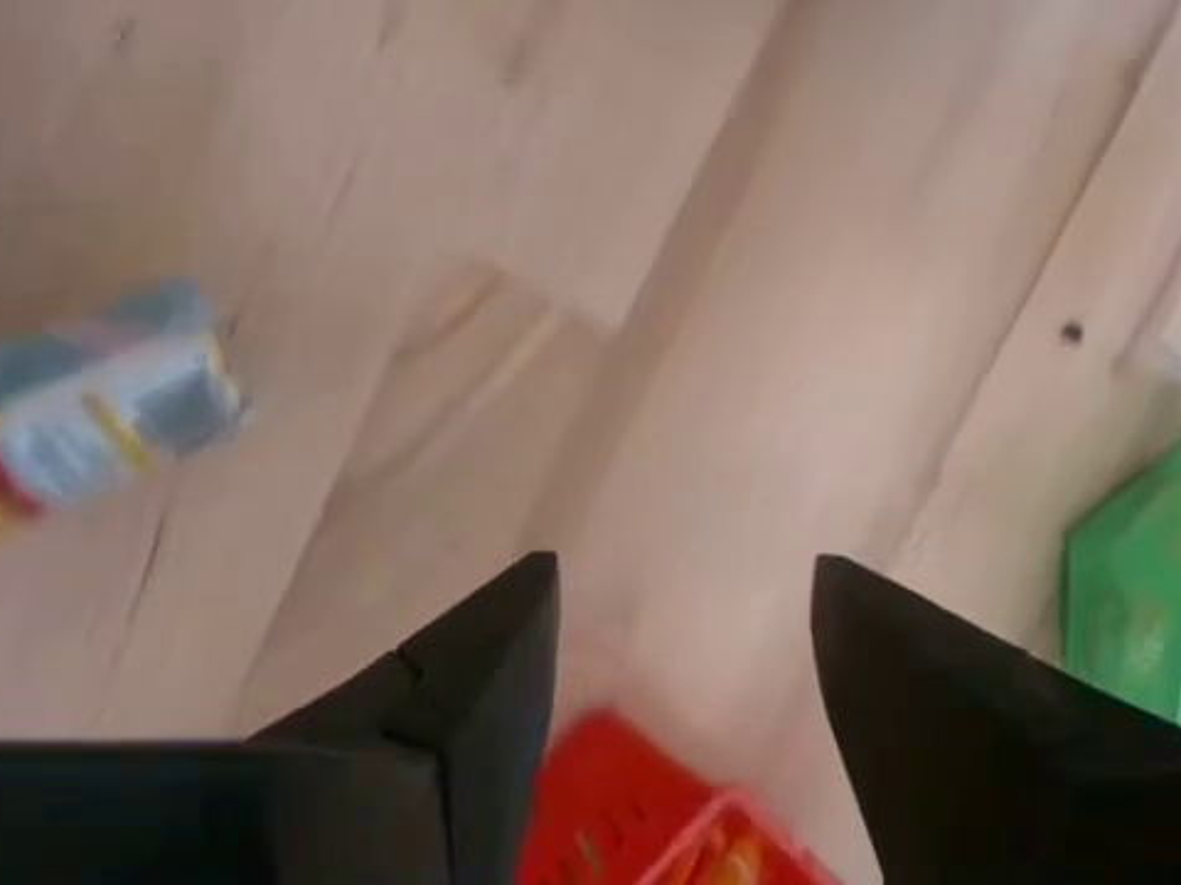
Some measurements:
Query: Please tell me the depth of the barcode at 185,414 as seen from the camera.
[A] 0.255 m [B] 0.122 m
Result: [B]
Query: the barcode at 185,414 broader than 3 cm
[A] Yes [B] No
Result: [B]
